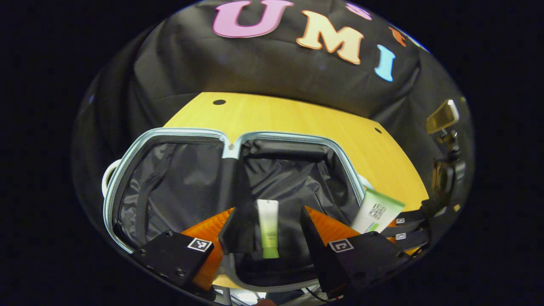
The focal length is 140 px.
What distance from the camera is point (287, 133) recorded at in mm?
280

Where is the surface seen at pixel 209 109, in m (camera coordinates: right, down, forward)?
(-0.239, -0.200, 0.451)

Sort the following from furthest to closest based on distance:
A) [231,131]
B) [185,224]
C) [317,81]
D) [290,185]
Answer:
1. [317,81]
2. [231,131]
3. [290,185]
4. [185,224]

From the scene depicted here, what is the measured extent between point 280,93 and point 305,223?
639mm

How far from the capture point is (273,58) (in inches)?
17.01

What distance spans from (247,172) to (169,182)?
158 millimetres

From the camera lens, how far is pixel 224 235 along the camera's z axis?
8.4 centimetres

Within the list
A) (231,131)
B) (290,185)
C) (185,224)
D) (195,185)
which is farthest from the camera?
(231,131)

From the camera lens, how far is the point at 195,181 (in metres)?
0.200

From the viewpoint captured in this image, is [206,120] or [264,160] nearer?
[264,160]

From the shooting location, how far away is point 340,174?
25.3cm

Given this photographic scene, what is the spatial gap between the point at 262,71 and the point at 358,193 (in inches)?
24.04

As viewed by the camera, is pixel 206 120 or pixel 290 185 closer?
pixel 290 185

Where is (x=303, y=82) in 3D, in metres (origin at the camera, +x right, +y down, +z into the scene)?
(0.147, -0.389, 0.536)

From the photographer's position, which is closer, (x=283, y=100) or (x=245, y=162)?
(x=245, y=162)

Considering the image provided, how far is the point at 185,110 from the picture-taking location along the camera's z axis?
43.1 cm

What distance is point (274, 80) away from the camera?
21.00 inches

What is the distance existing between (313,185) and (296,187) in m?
0.037

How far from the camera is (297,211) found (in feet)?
0.739

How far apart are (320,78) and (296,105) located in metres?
0.202

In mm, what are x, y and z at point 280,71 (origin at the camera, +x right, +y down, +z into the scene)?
(36, -422, 490)

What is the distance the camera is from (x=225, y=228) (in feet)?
0.302

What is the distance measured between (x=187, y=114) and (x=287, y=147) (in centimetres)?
39.2
